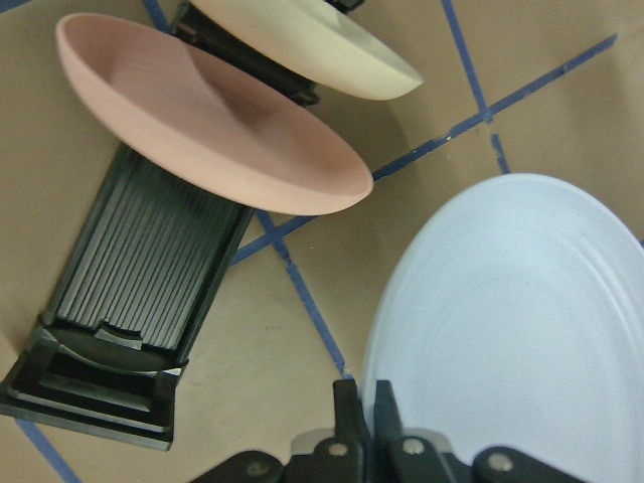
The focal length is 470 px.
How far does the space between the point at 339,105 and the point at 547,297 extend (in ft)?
0.871

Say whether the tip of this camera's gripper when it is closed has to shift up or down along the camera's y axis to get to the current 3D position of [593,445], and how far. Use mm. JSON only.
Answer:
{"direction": "down", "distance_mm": 34}

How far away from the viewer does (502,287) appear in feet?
0.644

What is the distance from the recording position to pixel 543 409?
0.669 ft

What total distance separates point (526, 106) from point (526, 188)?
0.348 m

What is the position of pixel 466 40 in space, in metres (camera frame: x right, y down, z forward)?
(0.134, -0.191, 0.445)

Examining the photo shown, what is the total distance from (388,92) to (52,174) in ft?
0.824

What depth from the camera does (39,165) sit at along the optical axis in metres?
0.336

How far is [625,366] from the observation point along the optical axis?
0.218 meters

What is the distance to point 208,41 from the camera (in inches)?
12.25

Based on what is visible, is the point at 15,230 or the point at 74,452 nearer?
the point at 15,230

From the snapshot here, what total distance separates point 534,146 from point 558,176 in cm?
4.9

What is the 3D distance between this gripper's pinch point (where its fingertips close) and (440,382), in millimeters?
40

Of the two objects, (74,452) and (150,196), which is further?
(74,452)

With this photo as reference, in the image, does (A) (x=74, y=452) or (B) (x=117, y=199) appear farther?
(A) (x=74, y=452)

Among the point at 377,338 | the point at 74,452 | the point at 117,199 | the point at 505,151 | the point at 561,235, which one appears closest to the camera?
the point at 377,338

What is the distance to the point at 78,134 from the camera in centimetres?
34.0

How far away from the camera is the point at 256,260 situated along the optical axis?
406 millimetres

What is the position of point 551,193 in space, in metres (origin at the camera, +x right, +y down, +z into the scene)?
(0.091, -0.019, 0.187)

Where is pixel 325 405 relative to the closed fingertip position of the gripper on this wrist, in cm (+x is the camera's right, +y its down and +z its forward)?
(-1.3, 10.2, 29.5)

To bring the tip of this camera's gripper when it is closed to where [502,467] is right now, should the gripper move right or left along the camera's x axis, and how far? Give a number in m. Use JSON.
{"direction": "right", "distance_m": 0.027}

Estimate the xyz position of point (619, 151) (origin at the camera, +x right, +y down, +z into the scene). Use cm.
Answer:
(33.9, -10.4, 53.7)

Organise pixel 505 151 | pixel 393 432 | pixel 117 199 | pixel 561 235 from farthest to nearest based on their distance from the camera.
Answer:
pixel 505 151
pixel 117 199
pixel 561 235
pixel 393 432

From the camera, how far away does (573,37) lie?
0.489m

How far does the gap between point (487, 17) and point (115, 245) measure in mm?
394

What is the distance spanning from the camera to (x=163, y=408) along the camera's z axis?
33.2cm

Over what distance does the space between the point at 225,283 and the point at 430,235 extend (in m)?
0.267
